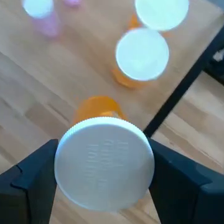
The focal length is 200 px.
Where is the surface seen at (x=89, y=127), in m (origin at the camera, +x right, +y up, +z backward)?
(-0.010, -0.007, -0.083)

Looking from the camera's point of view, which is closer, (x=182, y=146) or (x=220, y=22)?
(x=220, y=22)

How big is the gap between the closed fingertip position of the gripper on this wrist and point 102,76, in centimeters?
14.3

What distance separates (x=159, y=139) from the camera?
394mm

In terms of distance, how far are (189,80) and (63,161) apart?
0.17 metres

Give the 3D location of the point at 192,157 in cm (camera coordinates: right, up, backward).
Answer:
(14.7, -8.4, -39.9)

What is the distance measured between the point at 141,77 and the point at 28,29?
15.4cm

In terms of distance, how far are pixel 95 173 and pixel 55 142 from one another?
2.5 centimetres

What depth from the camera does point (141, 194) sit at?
0.307 ft

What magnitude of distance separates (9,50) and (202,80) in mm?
343

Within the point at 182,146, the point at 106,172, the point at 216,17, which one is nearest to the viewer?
the point at 106,172

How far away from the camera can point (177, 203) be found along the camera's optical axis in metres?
0.07

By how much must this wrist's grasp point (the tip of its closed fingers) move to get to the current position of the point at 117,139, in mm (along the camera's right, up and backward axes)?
(7, 7, 24)

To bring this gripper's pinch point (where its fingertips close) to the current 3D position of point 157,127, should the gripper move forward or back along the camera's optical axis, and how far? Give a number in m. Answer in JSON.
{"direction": "forward", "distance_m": 0.099}

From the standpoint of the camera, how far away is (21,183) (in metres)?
0.06

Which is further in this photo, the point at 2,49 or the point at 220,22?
the point at 220,22

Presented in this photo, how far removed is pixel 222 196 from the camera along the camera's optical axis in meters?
0.06

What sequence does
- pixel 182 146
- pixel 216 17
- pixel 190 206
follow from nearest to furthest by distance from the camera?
1. pixel 190 206
2. pixel 216 17
3. pixel 182 146

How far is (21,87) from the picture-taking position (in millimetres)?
369

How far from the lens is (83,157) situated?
0.283 ft

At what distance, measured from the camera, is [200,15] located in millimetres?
252

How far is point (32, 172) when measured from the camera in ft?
0.21

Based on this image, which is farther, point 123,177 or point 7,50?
point 7,50

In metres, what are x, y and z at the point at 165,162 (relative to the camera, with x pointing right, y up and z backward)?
(0.020, -0.019, -0.081)

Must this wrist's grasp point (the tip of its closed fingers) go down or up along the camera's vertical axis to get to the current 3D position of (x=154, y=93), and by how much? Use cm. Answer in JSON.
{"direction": "up", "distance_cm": 4.0}

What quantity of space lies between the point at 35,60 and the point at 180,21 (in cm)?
15.8

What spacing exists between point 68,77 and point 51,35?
53mm
